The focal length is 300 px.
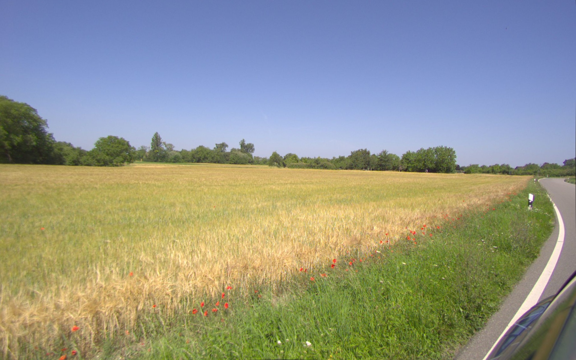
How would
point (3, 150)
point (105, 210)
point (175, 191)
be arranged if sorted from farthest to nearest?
1. point (3, 150)
2. point (175, 191)
3. point (105, 210)

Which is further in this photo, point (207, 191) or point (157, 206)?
point (207, 191)

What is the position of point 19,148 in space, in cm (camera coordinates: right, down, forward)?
(-6706, -675, 7561)

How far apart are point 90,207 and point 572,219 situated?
57.4 feet

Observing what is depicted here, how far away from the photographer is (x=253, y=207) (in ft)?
39.5

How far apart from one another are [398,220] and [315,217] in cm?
267

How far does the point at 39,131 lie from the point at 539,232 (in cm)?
10185

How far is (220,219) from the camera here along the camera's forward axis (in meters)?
9.62

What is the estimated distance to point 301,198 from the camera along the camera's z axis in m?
15.2

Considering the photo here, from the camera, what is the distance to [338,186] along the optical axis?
78.0 ft

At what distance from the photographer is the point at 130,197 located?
43.5 ft

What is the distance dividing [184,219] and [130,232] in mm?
1711

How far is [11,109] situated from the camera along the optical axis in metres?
67.1

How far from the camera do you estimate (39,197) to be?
40.5ft

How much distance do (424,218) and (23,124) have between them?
9286 centimetres

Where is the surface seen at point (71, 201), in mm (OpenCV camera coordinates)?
(-8393, 949, 11761)

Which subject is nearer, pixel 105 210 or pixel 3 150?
pixel 105 210

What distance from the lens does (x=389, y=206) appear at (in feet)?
41.3

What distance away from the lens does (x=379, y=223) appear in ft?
25.9

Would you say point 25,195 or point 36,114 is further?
point 36,114

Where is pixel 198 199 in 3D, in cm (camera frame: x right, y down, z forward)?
(-391, 103, 1363)

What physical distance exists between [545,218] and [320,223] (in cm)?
726

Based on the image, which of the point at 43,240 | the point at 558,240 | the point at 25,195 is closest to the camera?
the point at 43,240
